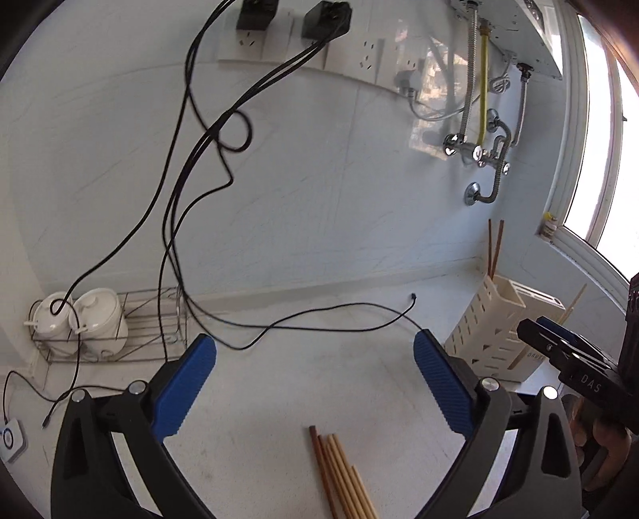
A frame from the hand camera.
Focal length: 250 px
### From the camera, how far is the point at (128,317)?
0.340 m

### What depth does the camera see the point at (525,311) at?
0.305 m

### Of the point at (481,273) and the point at (352,448), which one is farther from the camera?
the point at (481,273)

### how far away is the point at (247,473) from the camera in this shot
0.205 m

### Is it the point at (359,59) or the point at (300,330) that's closer to the camera?
the point at (359,59)

### If you measured straight from the point at (247,473) to the point at (300,330) with a ruler, what would you get?
0.256 m

